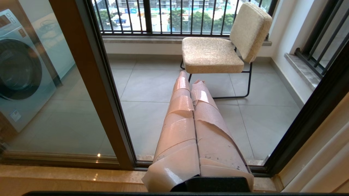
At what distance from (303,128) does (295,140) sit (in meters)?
0.097

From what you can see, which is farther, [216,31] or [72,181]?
[216,31]

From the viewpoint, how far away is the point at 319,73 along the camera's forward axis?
5.221 ft

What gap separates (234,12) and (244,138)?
1502 millimetres

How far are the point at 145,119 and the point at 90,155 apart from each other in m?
0.570

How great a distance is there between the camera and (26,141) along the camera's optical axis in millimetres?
1059

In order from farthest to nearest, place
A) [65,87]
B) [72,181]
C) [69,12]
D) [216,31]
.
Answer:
[216,31] → [72,181] → [65,87] → [69,12]

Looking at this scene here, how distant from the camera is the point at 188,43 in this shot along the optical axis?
1.808 metres

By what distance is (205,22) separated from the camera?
2170 mm

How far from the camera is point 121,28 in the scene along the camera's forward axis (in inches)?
88.37

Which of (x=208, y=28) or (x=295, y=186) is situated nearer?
(x=295, y=186)

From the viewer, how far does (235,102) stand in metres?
1.785

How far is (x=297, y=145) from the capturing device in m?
0.915

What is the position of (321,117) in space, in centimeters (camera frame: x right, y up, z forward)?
(63.3, -6.8, 76.2)

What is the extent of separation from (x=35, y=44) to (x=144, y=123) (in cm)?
106.3

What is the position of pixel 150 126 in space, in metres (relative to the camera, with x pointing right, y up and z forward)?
(-0.210, -0.218, 1.547)

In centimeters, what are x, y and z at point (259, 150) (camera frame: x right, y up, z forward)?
(66.2, -38.7, 139.5)

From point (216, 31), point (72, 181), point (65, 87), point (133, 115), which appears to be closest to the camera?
point (65, 87)

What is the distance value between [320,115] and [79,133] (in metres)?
1.194

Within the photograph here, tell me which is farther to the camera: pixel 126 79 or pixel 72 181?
pixel 126 79

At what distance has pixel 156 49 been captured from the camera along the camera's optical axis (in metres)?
2.250

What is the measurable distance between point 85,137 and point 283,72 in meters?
2.088

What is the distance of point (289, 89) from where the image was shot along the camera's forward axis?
188.1cm
